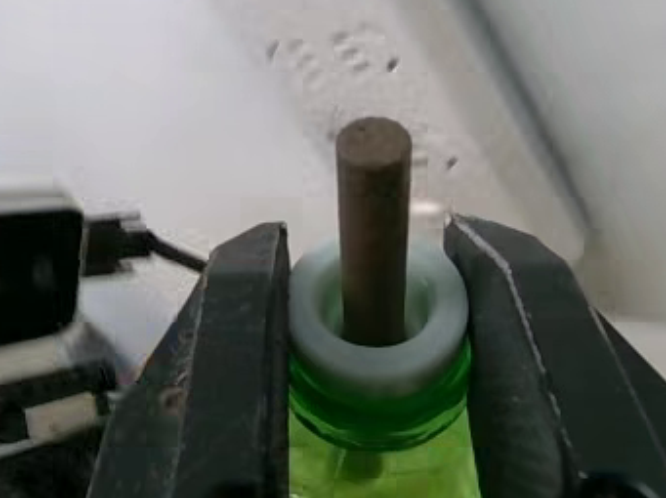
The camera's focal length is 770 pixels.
Camera-to-spot at (219, 346) range? -> 0.072 m
Quick one: depth of the spot at (520, 49)? -> 0.242 m
Roughly how much farther back than the spot at (479, 491) is the spot at (40, 295)? -> 0.133 m
Work out which of the spot at (454, 145) and the spot at (348, 397) is closer to the camera. -> the spot at (348, 397)
what's the real distance the spot at (479, 491) to the spot at (520, 49) -> 0.183 m
the depth at the spot at (8, 206)? -> 0.206 m
